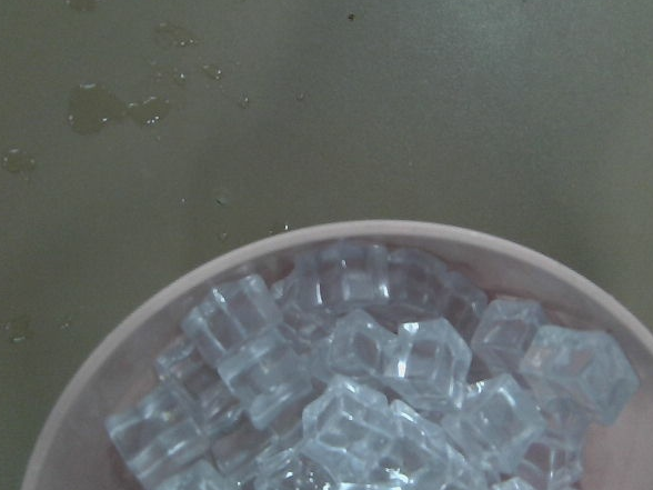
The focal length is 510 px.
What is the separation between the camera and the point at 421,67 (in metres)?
0.22

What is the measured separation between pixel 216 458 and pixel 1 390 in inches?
4.84

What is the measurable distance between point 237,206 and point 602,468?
175 millimetres

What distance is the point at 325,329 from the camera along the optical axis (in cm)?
17.5

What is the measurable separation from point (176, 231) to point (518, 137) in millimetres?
156

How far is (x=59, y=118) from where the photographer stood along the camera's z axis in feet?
0.72

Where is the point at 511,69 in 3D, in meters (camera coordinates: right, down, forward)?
(0.080, -0.076, 0.222)

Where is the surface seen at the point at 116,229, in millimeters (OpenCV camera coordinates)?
(-92, -7, 225)

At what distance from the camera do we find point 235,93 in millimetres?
220

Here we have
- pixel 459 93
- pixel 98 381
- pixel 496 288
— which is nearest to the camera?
pixel 98 381

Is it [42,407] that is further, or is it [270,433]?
[42,407]

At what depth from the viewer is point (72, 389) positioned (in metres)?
0.14

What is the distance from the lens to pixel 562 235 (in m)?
0.23

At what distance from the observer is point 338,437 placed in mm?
169

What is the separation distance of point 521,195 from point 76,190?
7.67 inches

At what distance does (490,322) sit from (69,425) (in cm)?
13.4

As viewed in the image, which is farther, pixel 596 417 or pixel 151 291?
pixel 151 291

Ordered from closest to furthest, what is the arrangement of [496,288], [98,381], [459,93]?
1. [98,381]
2. [496,288]
3. [459,93]

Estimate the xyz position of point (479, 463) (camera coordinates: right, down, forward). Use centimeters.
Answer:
(5.3, 7.6, 17.8)

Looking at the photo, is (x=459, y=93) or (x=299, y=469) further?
(x=459, y=93)

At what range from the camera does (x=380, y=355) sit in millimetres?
173

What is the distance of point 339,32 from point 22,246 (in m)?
0.17

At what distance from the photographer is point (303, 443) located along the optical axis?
171 mm
